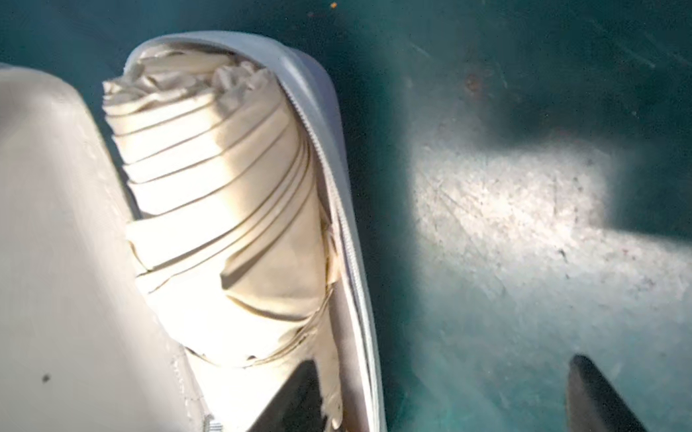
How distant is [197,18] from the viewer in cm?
15.8

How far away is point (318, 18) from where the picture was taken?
0.427 ft

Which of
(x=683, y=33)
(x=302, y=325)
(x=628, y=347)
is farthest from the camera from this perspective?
(x=302, y=325)

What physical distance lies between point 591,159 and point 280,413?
0.281ft

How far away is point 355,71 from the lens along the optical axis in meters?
0.131

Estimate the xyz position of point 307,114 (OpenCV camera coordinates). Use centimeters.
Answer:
(-0.9, -2.6, 12.0)

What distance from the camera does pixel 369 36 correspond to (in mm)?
123

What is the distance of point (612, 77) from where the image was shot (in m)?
0.091

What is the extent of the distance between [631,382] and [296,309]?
0.326 feet

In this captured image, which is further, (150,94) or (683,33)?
(150,94)

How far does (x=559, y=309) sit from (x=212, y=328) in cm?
9.9

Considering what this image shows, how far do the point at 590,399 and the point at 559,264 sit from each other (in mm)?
47

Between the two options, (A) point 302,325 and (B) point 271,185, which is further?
(A) point 302,325

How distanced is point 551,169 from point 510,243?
0.026m

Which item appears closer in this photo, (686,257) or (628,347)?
(686,257)

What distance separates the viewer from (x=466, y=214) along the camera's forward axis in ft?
0.429

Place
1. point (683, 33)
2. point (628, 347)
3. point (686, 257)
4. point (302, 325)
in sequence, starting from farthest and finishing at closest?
point (302, 325)
point (628, 347)
point (686, 257)
point (683, 33)

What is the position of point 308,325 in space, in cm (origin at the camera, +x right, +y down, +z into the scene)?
(-1.0, 3.0, 14.9)

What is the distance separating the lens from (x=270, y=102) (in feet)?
0.392

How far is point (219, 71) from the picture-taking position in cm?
11.8

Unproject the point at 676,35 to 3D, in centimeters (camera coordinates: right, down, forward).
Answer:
(7.1, -3.6, 8.0)

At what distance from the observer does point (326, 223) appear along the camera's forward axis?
0.142 meters

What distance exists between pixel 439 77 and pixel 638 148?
0.176 feet
